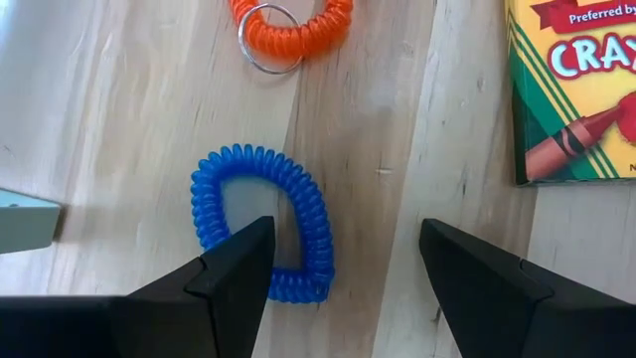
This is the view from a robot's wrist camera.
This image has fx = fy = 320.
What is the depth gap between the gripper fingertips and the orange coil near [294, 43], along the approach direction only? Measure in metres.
0.022 m.
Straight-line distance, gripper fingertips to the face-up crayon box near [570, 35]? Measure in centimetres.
9.4 cm.
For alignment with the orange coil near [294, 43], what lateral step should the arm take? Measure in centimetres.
1.9 cm left.
